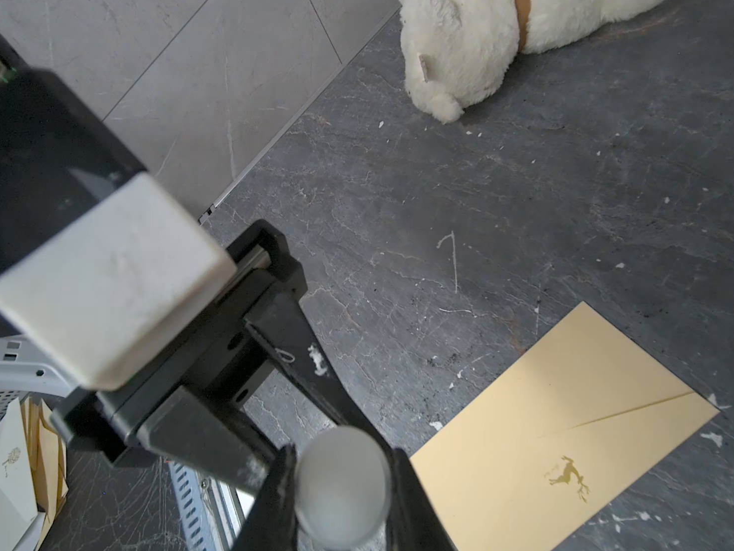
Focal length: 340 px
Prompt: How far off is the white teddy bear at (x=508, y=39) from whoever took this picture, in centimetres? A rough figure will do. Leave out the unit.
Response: 37

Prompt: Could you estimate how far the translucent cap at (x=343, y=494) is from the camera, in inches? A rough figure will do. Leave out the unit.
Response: 3

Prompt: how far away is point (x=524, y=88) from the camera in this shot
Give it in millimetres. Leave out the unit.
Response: 415

